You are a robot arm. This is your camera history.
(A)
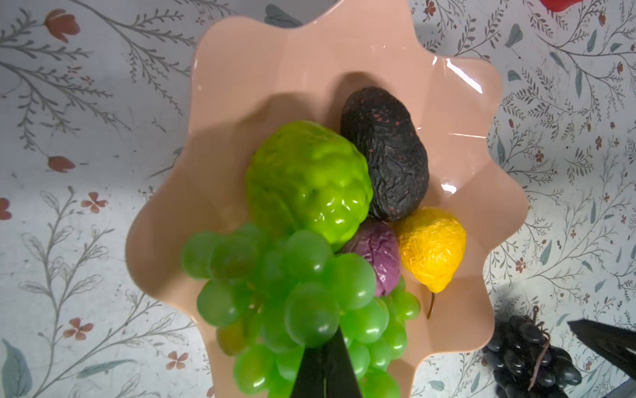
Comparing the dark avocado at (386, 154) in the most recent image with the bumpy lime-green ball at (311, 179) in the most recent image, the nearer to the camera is the bumpy lime-green ball.
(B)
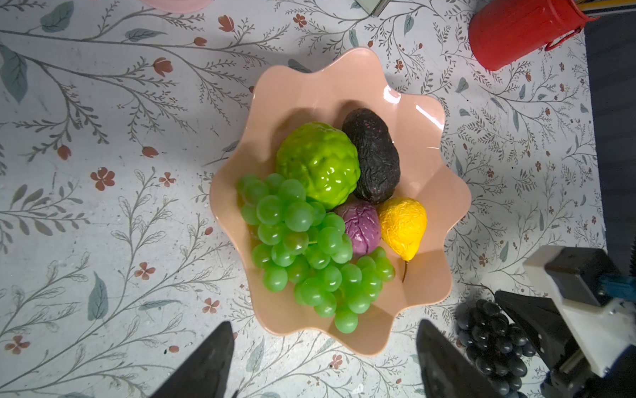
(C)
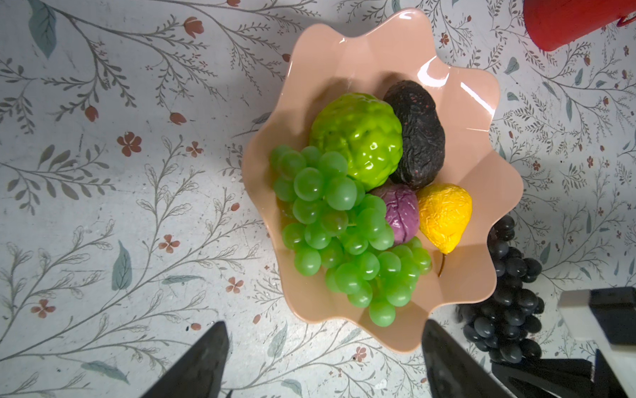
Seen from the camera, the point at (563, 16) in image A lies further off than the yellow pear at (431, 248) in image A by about 11.6 centimetres.
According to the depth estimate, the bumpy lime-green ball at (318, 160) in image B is 18.5 centimetres from the camera.
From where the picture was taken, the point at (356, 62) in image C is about 20.1 centimetres away.
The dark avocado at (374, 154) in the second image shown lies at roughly 22.4 centimetres from the camera.
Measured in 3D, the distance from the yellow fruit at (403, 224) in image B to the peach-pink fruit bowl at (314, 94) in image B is 14.4 centimetres.
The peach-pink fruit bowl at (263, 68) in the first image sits 13.2 centimetres from the camera.
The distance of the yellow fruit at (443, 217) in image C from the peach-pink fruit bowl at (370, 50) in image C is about 14.8 centimetres.
